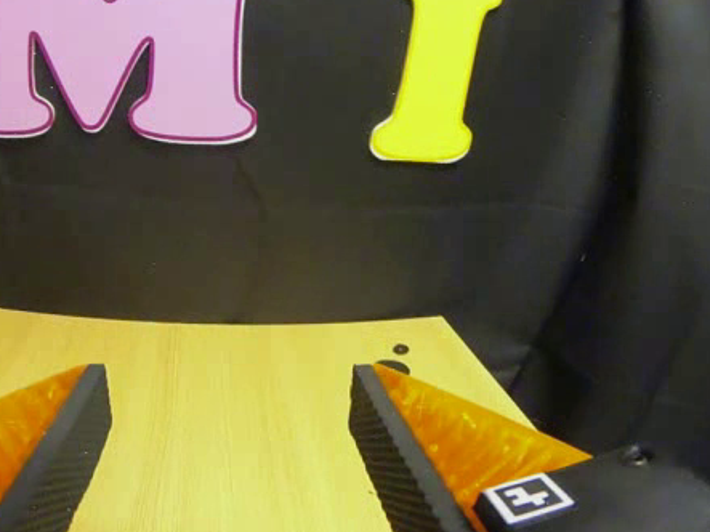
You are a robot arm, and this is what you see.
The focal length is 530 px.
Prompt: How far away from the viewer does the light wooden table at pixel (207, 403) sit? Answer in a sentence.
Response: From where the picture was taken, the light wooden table at pixel (207, 403) is about 23.0 inches away.

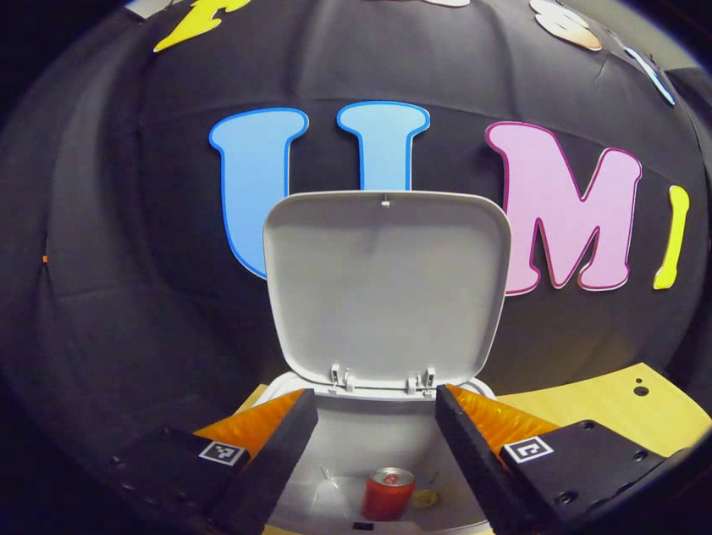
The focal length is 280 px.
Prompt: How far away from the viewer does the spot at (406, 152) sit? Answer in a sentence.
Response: From where the picture was taken, the spot at (406, 152) is about 13.4 inches away.

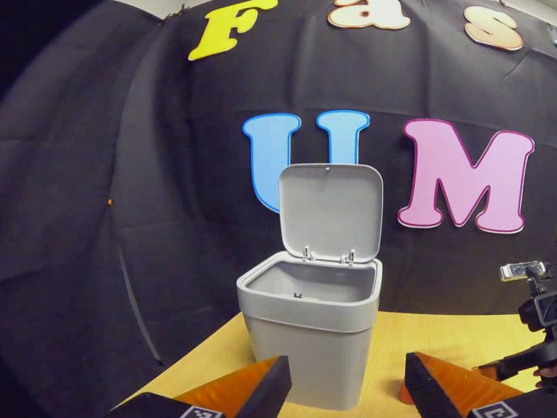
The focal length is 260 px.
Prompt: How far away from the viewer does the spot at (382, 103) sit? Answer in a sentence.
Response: From where the picture was taken, the spot at (382, 103) is about 21.3 inches away.

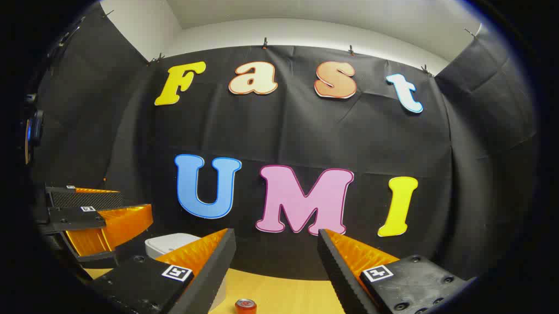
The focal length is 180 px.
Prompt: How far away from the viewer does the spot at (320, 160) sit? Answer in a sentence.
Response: From where the picture was taken, the spot at (320, 160) is about 25.8 inches away.

